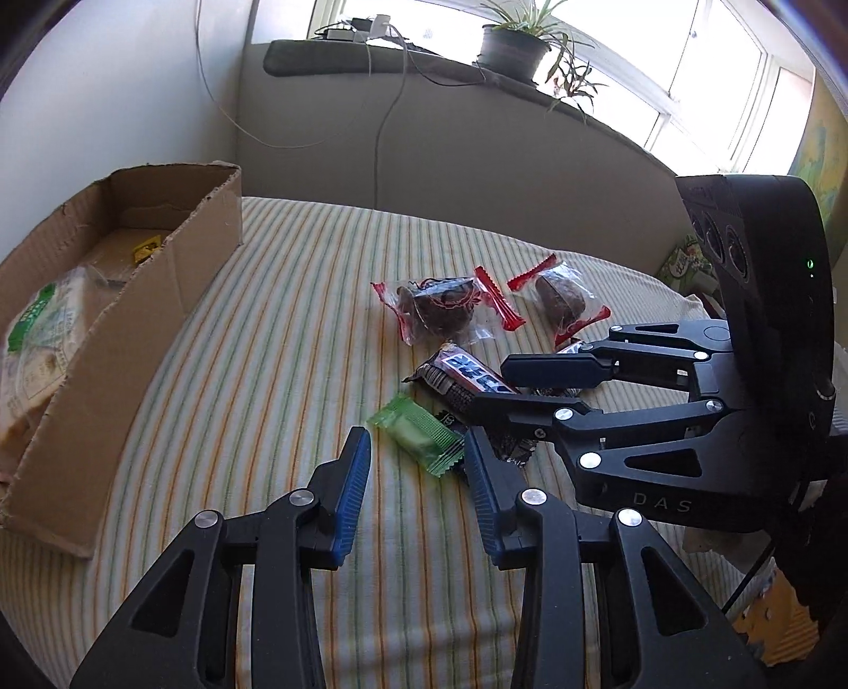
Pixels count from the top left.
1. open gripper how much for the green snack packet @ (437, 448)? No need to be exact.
0.02m
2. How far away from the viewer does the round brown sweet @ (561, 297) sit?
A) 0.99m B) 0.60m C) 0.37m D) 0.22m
D)
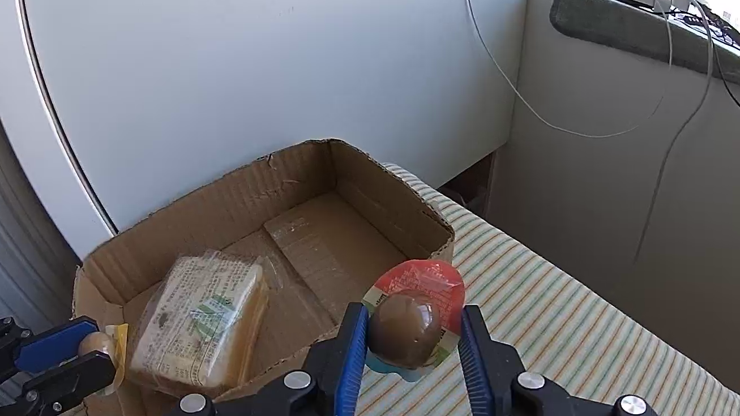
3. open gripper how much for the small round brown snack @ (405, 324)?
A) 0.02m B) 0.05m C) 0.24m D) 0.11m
A)
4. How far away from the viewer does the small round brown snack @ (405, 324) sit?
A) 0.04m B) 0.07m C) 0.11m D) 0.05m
C)
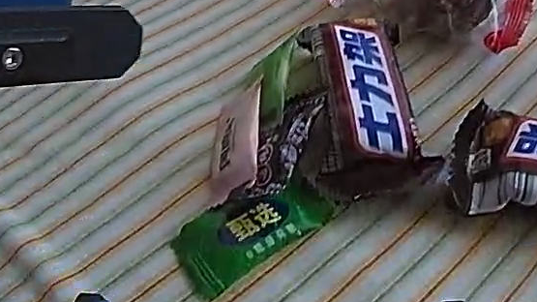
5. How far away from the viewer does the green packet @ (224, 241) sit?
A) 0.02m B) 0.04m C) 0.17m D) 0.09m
C)
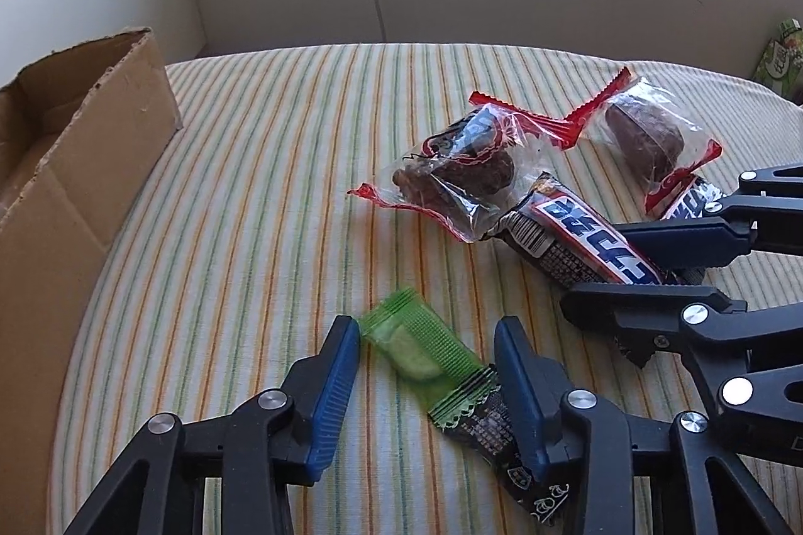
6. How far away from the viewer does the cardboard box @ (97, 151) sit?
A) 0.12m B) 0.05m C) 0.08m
A)
